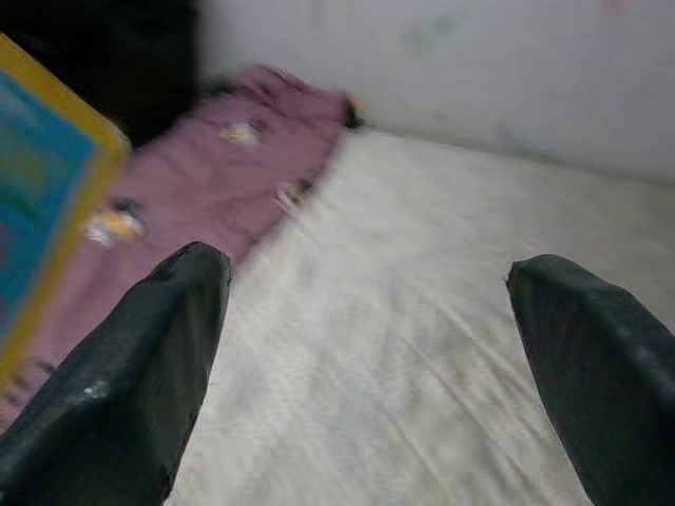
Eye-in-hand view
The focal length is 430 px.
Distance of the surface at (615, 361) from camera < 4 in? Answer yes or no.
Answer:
Yes.
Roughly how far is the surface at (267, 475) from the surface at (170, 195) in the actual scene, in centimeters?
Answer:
Approximately 59.4 cm.
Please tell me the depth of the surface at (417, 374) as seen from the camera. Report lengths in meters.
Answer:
Approximately 0.579 m.
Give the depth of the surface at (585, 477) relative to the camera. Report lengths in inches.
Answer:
Approximately 2.9 in.
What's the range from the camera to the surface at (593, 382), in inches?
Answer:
Approximately 2.8 in.
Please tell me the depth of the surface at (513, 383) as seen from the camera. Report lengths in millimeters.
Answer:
Approximately 579 mm.
